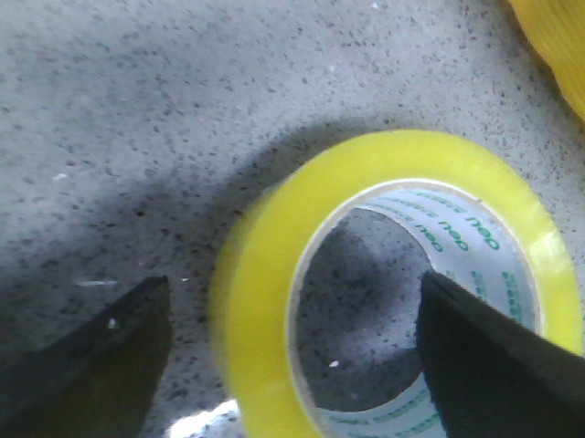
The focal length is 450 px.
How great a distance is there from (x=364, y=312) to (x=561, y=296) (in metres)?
0.063

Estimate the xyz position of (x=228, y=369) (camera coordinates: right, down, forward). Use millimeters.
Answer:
(-15, 40, 106)

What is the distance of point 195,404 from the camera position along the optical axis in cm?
14.4

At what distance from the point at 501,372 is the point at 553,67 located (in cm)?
16.3

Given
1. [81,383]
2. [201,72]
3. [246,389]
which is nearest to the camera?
[81,383]

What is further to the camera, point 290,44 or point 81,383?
point 290,44

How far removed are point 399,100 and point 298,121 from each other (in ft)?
0.144

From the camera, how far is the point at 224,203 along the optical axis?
155 mm

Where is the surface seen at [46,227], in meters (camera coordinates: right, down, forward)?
(-0.075, 0.008, 0.138)

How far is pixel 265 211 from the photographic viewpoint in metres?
0.116

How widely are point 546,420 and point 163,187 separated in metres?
0.122

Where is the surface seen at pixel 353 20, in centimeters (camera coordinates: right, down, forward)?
(2.4, -7.1, 17.9)

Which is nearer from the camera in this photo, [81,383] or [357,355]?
[81,383]

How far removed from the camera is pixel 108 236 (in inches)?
5.62

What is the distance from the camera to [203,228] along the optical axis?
152 millimetres

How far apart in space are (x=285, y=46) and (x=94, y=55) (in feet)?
0.217

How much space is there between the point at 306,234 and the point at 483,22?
0.142 m

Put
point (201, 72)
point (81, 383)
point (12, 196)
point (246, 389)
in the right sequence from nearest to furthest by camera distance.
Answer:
1. point (81, 383)
2. point (246, 389)
3. point (12, 196)
4. point (201, 72)

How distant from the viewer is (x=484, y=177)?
131mm

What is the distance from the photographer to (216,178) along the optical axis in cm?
15.5

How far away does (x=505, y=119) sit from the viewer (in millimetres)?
193

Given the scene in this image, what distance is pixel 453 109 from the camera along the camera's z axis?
0.186 m
